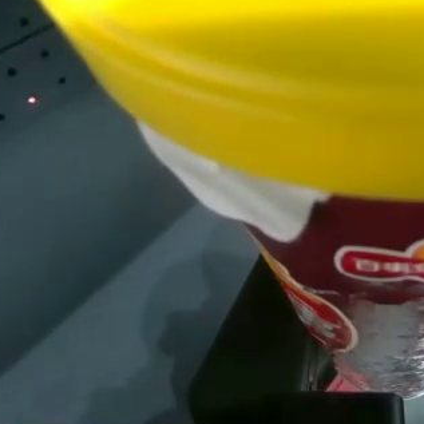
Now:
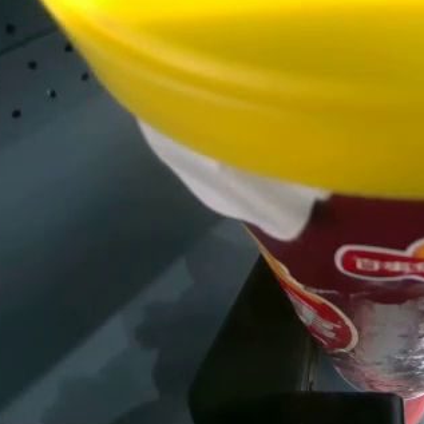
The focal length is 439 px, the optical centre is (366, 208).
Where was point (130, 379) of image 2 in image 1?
[74, 387]
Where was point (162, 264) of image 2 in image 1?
[108, 275]
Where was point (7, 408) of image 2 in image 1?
out of view
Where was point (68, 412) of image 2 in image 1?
[12, 422]
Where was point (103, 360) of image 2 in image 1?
[48, 370]
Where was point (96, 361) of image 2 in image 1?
[41, 372]
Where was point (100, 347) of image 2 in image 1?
[46, 358]
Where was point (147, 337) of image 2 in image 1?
[92, 346]
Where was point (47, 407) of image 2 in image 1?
out of view
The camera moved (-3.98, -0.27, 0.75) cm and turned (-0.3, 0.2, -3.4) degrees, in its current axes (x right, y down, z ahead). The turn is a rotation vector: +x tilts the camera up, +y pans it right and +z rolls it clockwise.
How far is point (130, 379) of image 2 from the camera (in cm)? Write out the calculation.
Match in image 1: (74, 387)
Lens distortion: too large to triangulate
Estimated depth ≈ 21.8 cm
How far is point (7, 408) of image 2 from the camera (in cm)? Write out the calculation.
Match in image 1: out of view, so can't triangulate
Estimated depth ≈ 20.3 cm
